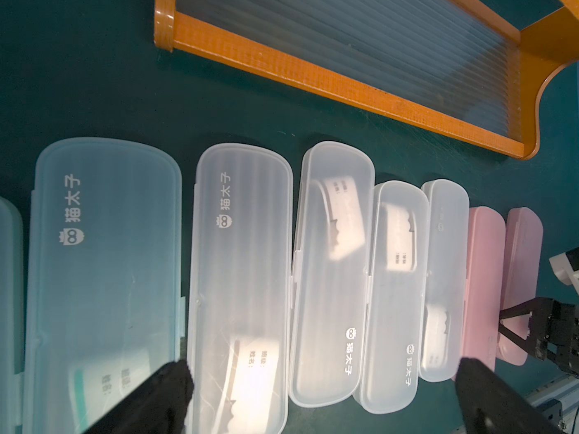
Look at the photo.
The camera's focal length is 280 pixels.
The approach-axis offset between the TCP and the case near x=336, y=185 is 17 cm.
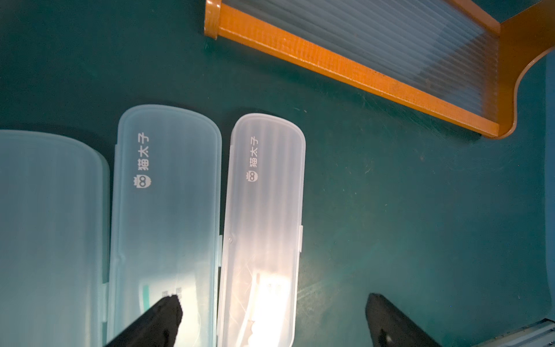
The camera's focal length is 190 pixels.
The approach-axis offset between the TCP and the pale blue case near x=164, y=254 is 5 cm.
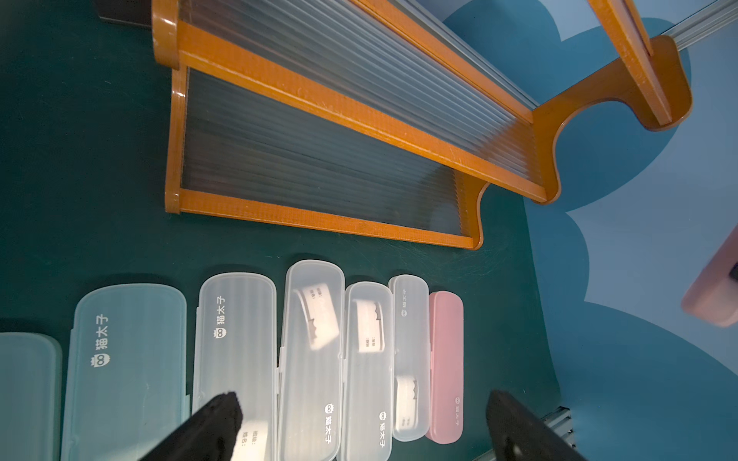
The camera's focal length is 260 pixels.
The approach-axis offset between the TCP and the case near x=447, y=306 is 28 cm.
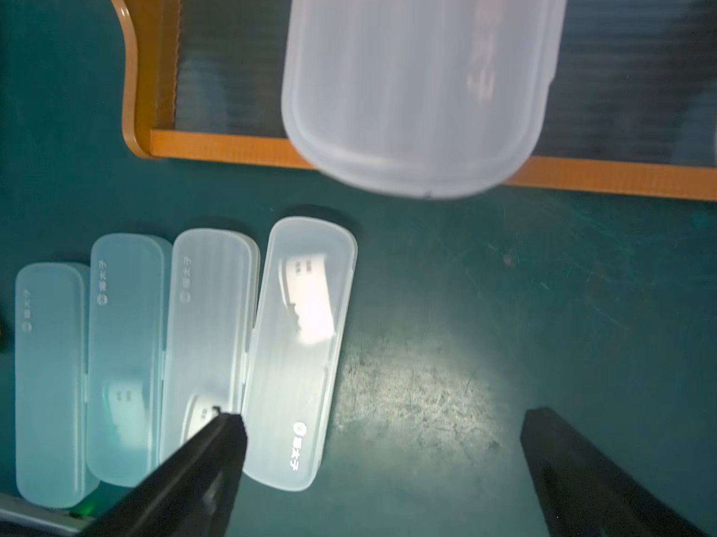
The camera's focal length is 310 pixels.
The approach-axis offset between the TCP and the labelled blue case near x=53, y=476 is 12 cm.
